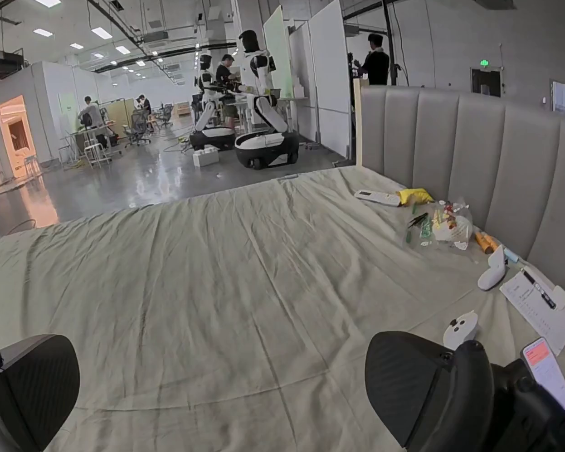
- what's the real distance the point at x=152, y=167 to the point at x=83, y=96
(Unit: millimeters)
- It's about 4171 millimetres.
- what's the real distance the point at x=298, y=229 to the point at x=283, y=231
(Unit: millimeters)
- It's about 40 millimetres.
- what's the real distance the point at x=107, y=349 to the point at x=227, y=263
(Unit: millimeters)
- It's about 308 millimetres.
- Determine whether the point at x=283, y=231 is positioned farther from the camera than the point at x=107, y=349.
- yes
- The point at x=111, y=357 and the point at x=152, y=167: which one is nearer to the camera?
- The point at x=111, y=357 is the nearer one.
